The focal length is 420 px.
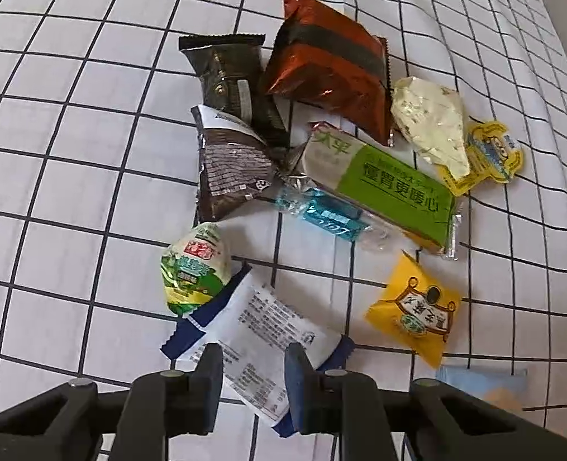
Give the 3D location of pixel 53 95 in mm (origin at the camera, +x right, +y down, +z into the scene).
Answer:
(-141, -86, 223)

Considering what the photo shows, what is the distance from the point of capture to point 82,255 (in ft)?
0.666

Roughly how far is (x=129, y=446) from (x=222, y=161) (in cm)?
16.5

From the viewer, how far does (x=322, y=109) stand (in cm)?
27.6

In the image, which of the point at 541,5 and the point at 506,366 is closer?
the point at 506,366

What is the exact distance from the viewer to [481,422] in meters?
0.078

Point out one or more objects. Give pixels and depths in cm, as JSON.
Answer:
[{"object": "green bar", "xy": [392, 186], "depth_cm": 24.9}, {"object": "white-and-blue packet", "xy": [258, 329], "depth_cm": 20.8}, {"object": "copper-brown bag", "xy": [328, 61], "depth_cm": 22.9}, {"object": "yellow sachet", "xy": [415, 309], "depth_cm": 22.7}, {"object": "small green-and-white pouch", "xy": [195, 270], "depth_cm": 20.2}]

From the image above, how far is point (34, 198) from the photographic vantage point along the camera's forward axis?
0.203 meters

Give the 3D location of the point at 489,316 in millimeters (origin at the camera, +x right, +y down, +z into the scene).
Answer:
(147, 59, 268)

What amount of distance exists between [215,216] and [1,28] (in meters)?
0.215

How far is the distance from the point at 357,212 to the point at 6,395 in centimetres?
21.9

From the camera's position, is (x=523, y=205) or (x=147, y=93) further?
(x=523, y=205)

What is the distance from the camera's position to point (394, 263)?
25.6 centimetres

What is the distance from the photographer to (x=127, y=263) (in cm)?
20.9

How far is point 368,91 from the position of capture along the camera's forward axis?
0.247 metres

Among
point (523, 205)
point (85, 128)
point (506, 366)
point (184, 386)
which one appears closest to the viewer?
point (184, 386)

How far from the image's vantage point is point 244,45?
23.8 centimetres
